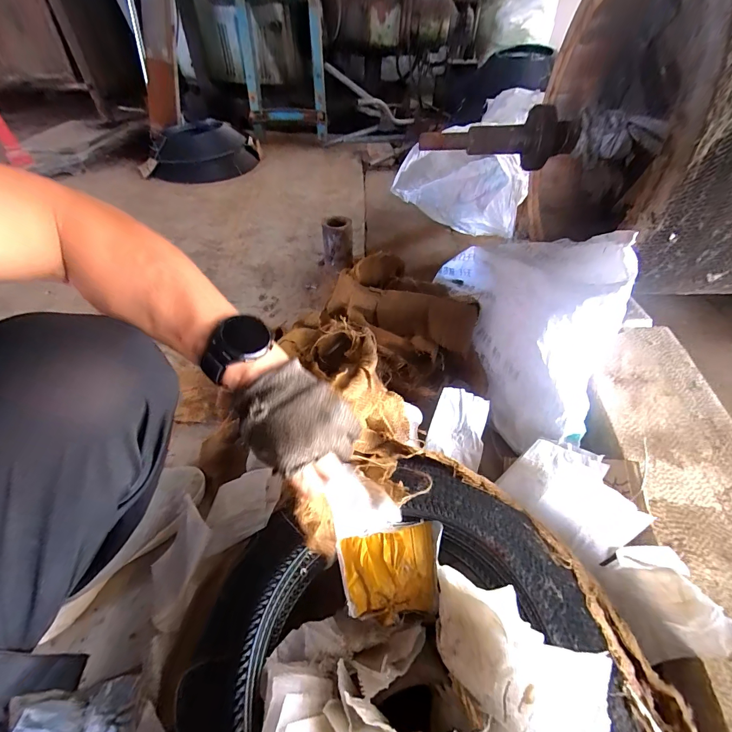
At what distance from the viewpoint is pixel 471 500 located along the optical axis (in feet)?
1.470

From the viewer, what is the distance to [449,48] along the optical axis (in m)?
1.796

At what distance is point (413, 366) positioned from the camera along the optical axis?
73.3 centimetres

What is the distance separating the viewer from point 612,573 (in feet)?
1.512

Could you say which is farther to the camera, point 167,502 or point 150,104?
point 150,104

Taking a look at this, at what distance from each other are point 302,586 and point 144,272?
14.67 inches

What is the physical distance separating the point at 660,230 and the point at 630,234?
9.5 cm

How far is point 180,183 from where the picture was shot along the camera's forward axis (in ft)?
4.903

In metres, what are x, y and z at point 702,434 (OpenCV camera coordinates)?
(0.535, 0.109, 0.568)

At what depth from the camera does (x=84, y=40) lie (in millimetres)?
1802

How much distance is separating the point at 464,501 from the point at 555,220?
0.858m

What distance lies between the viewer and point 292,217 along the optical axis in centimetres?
132.3

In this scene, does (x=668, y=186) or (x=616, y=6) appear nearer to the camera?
(x=668, y=186)

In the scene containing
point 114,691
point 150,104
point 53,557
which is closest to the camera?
point 53,557

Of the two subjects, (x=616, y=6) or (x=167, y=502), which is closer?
(x=167, y=502)

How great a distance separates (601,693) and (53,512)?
415mm

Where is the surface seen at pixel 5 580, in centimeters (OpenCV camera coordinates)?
(-25.1, 14.9, 24.9)

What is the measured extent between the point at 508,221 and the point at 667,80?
410 millimetres

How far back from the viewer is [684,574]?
366 mm

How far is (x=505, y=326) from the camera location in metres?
0.701

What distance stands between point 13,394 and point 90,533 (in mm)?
130

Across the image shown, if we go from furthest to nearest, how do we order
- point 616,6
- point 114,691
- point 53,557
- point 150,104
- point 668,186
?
point 150,104
point 616,6
point 668,186
point 114,691
point 53,557

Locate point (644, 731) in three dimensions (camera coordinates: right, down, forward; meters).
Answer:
(0.257, 0.337, 0.330)
